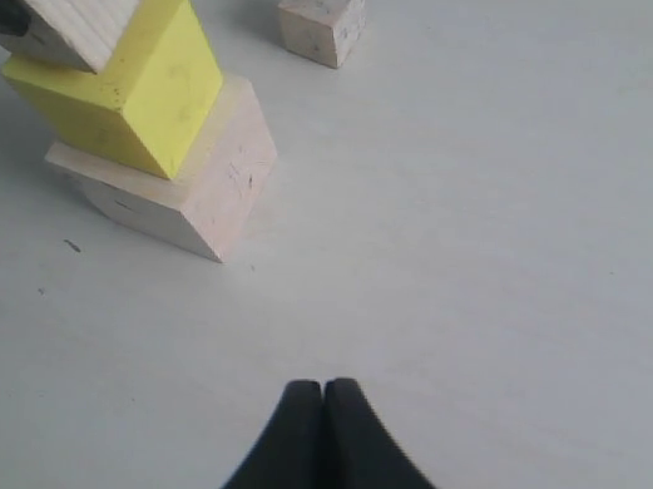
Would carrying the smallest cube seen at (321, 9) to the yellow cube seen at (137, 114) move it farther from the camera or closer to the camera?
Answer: closer
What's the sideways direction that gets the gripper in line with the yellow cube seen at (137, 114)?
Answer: left
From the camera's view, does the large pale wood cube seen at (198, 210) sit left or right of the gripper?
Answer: left
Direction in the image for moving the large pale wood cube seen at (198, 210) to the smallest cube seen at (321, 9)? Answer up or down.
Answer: up
